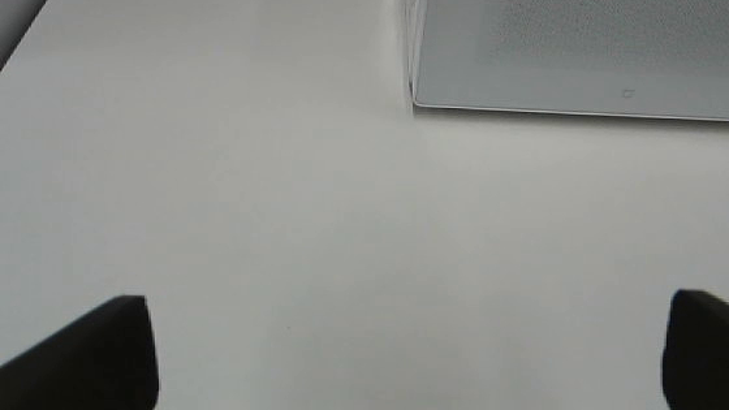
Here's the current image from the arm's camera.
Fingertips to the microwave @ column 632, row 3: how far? 365 mm
